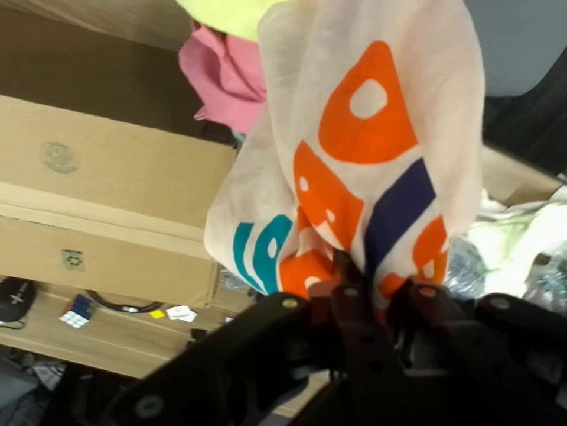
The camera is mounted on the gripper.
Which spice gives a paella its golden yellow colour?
Saffron
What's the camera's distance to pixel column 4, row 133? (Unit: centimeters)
approx. 56.5cm
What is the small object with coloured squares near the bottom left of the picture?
It is a puzzle cube, like a Rubik's Cube.
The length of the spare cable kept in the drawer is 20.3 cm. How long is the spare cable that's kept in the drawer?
The spare cable is 20.3 cm long.
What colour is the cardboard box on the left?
It is light brown.
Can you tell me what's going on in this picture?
A black gripper is holding a white cloth with a bold colourful print, with cardboard boxes, other fabrics and a cluttered wooden surface around it.
